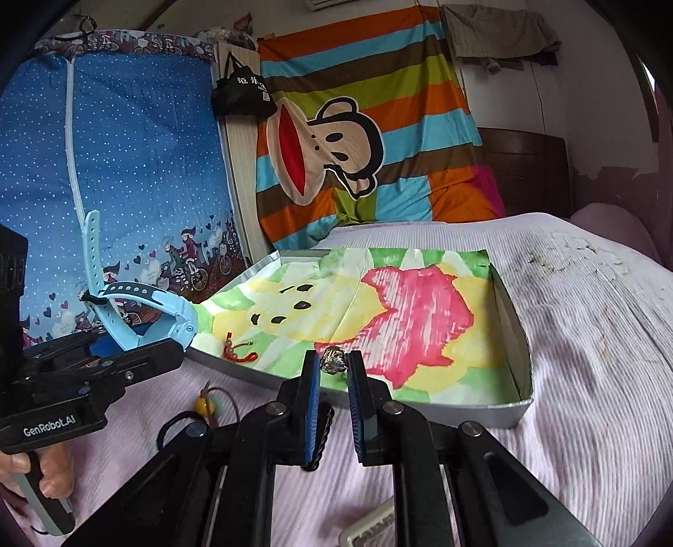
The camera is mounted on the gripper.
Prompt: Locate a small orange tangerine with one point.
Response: I can't find the small orange tangerine in this picture.

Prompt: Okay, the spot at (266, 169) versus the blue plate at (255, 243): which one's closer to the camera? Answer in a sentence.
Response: I don't see the blue plate anywhere in the frame.

Prompt: i need the depth for the spot at (332, 503)
Answer in a sentence.
Response: From the lens, the spot at (332, 503) is about 13.1 centimetres away.

